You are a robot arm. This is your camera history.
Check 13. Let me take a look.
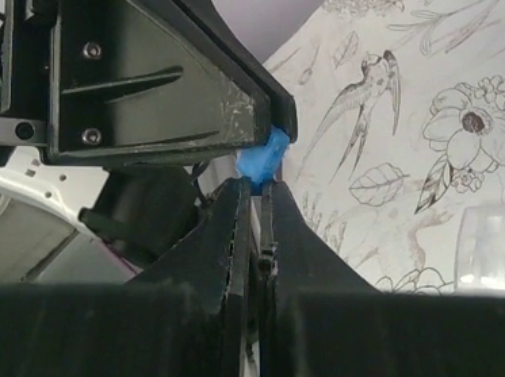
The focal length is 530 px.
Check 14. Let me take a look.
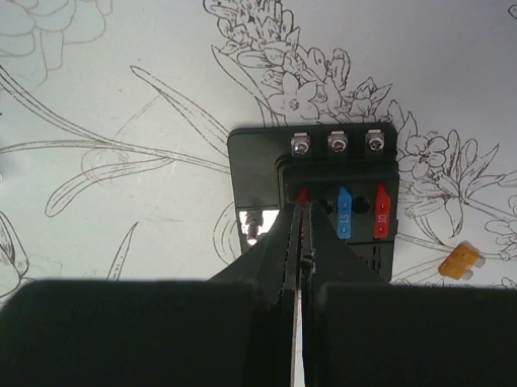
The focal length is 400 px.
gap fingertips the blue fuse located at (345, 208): 0.9 in.
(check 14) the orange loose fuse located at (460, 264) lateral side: Right.
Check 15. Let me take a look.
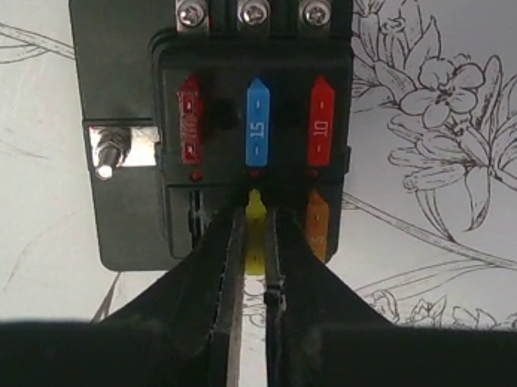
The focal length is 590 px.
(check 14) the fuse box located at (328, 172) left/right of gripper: Right.
